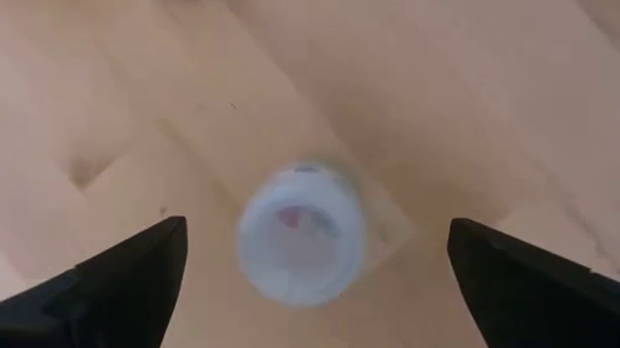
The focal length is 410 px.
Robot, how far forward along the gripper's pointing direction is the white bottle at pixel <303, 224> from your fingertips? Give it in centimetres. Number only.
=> 1.2
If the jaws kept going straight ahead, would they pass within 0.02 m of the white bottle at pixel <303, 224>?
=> Yes.
